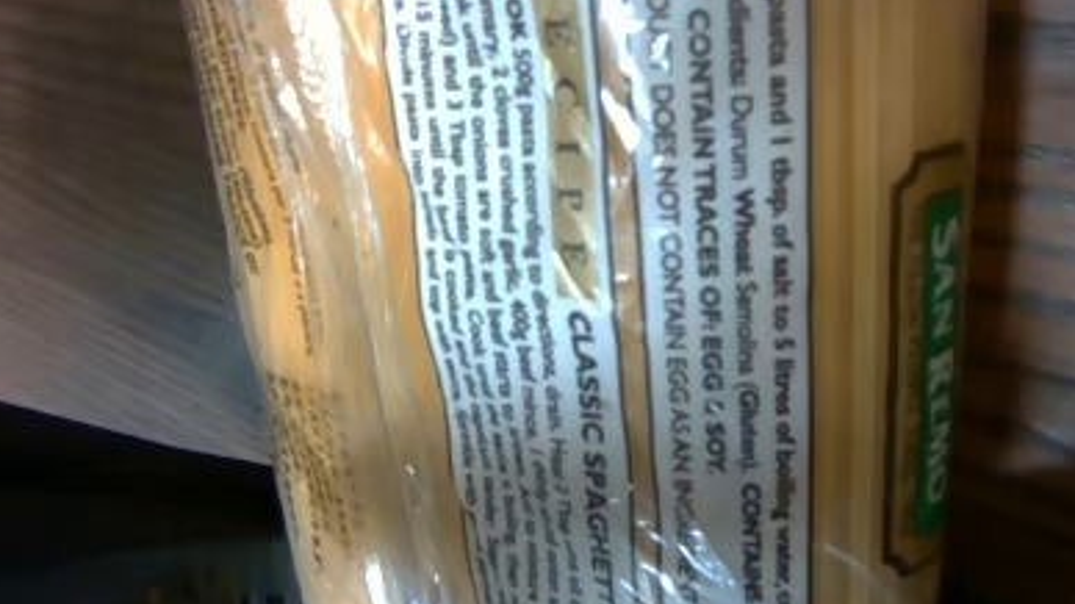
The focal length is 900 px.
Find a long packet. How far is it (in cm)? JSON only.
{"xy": [585, 15], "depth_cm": 6.0}
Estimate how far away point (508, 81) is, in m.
0.063
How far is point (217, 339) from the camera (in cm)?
16.6
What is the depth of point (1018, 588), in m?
0.089
